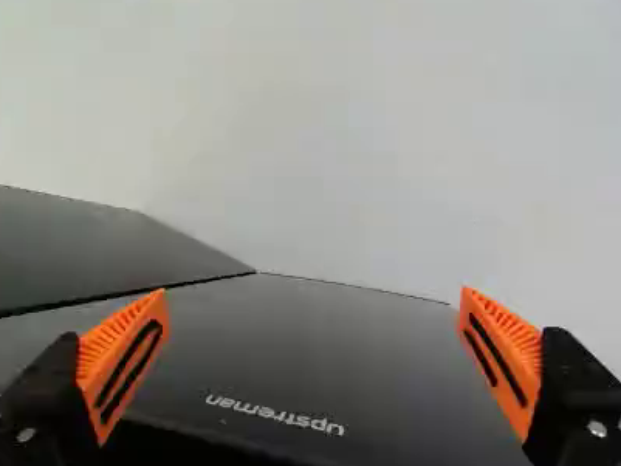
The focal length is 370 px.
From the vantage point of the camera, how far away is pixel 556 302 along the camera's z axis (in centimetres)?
86.3

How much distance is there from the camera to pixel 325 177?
970 mm

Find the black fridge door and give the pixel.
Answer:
(299, 342)

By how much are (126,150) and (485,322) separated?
1.15m

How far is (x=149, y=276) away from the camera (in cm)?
51.1

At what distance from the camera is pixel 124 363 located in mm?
145

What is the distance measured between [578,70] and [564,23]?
12.9 cm

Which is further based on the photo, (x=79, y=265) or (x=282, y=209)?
(x=282, y=209)

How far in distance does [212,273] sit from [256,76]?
0.61 m

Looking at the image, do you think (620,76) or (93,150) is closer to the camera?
(620,76)

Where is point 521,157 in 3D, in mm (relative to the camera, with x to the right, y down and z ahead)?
(518, -188, 899)

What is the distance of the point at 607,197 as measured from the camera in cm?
86.5

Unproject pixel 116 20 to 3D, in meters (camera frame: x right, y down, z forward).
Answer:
(-0.596, -0.654, 1.109)

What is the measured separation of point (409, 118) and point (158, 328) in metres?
0.90

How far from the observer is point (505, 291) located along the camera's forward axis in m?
0.88

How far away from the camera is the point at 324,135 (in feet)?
3.21

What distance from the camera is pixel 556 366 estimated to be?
12.6 cm

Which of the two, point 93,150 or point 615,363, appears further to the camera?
point 93,150
